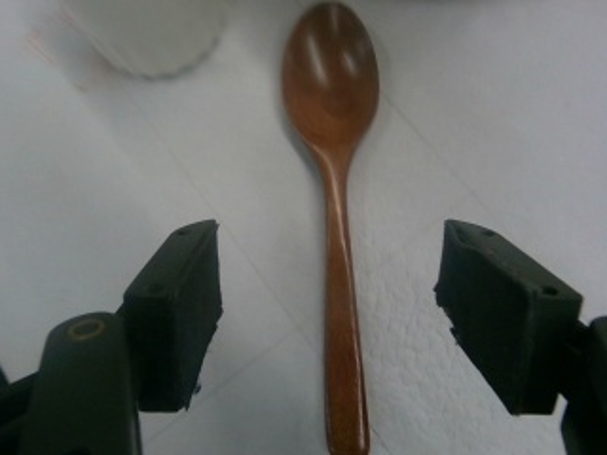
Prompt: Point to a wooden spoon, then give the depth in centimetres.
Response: 334,218, 17.2 cm

